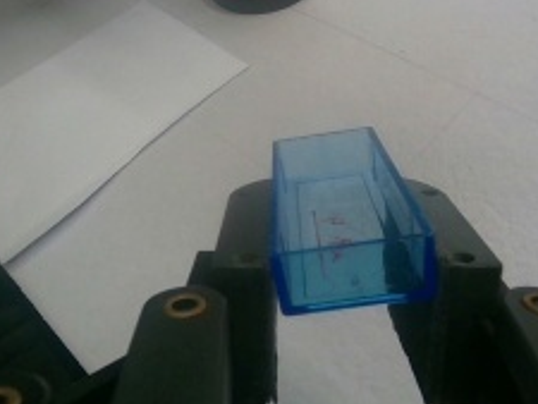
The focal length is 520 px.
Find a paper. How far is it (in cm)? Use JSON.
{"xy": [34, 144], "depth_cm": 26.1}
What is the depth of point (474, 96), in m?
0.24
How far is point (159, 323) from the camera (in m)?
0.07
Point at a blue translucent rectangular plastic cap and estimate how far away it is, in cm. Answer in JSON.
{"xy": [352, 252], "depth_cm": 7.9}
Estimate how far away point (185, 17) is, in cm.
30.4
